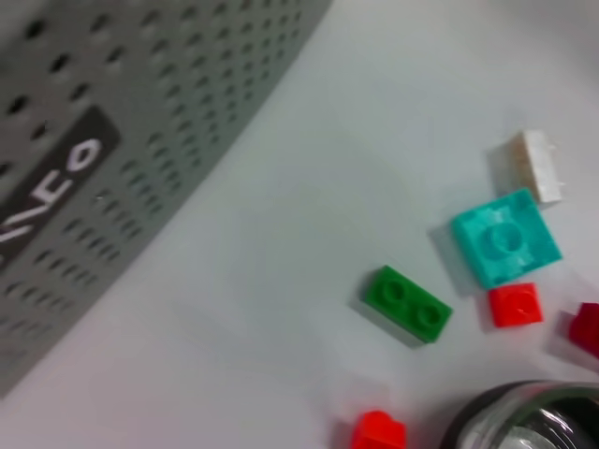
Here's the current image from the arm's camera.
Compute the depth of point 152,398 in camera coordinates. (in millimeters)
Around 214 millimeters.
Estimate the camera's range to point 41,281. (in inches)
Around 6.0 inches.
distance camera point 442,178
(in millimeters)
Around 245 millimeters.
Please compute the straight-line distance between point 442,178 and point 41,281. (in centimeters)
Around 16.4 centimeters.
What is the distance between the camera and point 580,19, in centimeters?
Around 27.1 centimeters.
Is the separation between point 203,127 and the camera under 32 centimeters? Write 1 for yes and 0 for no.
1
